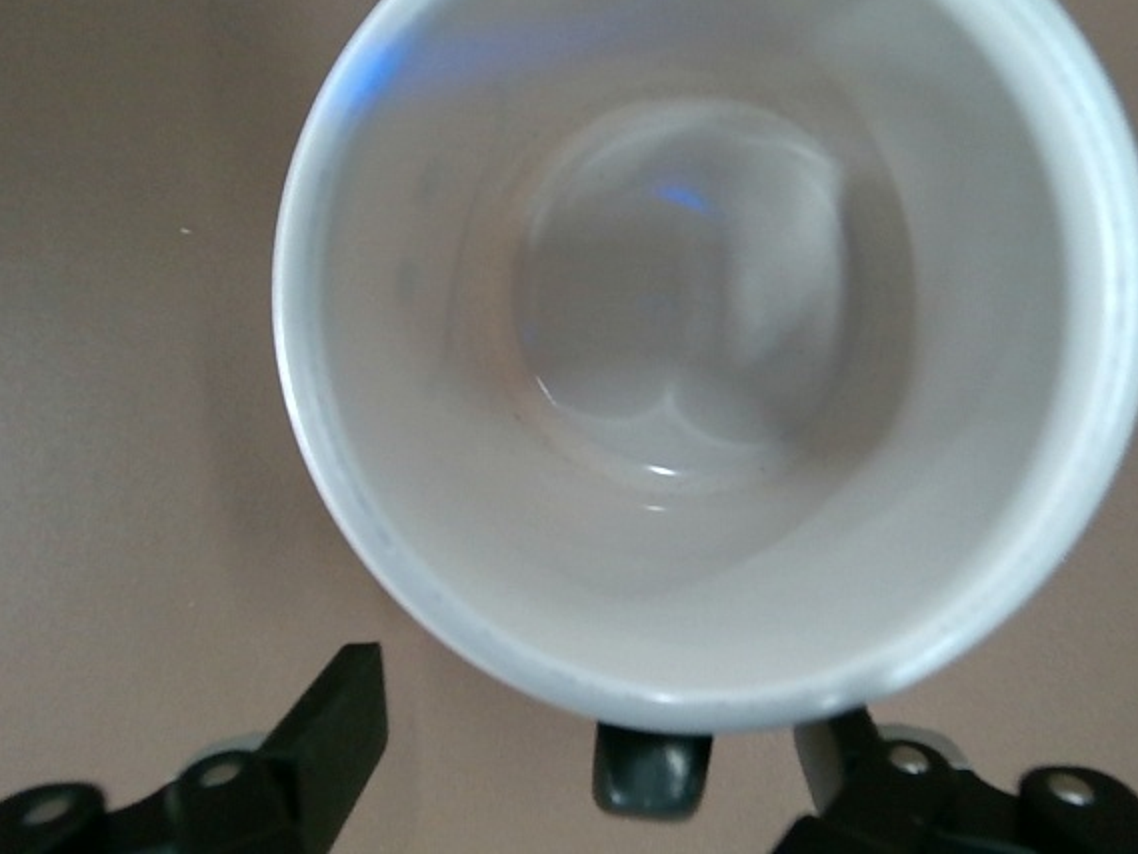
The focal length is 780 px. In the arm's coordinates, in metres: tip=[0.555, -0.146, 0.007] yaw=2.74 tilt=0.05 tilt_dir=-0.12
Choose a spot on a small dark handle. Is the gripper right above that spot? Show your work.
Small dark handle: at (647, 775)
Spot straight below the gripper: (593, 642)
Error right in the picture ≈ 0.015 m
Error up in the picture ≈ 0.012 m (as if seen from straight overhead; perspective puts the point's pixel below the landing spot)
Picture right, in the arm's axes = (cos(yaw), sin(yaw)) = (cos(2.74), sin(2.74)) = (-0.920, 0.391)
Picture up, in the arm's axes = (-sin(yaw), cos(yaw)) = (-0.391, -0.920)
Move = error right × picture right + error up × picture up = 0.015 × (-0.920, 0.391) + 0.012 × (-0.391, -0.920) = (-0.018, -0.005) m
New position = tip + move = (0.555, -0.146) + (-0.018, -0.005) = (0.537, -0.151) m
Length of the move = √((-0.018)² + (-0.005)²) = 0.019 m
Lined up (within 0.02 m)? 0.019 < 0.02, so yes
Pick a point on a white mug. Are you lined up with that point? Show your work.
White mug: at (719, 249)
Spot straight below the gripper: (593, 642)
Error right in the picture ≈ 0.028 m
Error up in the picture ≈ 0.086 m
Picture right, in the arm's axes = (cos(yaw), sin(yaw)) = (cos(2.74), sin(2.74)) = (-0.920, 0.391)
Picture up, in the arm's axes = (-sin(yaw), cos(yaw)) = (-0.391, -0.920)
Move = error right × picture right + error up × picture up = 0.028 × (-0.920, 0.391) + 0.086 × (-0.391, -0.920) = (-0.059, -0.068) m
New position = tip + move = (0.555, -0.146) + (-0.059, -0.068) = (0.496, -0.214) m
Length of the move = √((-0.059)² + (-0.068)²) = 0.090 m
Lined up (within 0.02 m)? 0.090 ≥ 0.02, so no
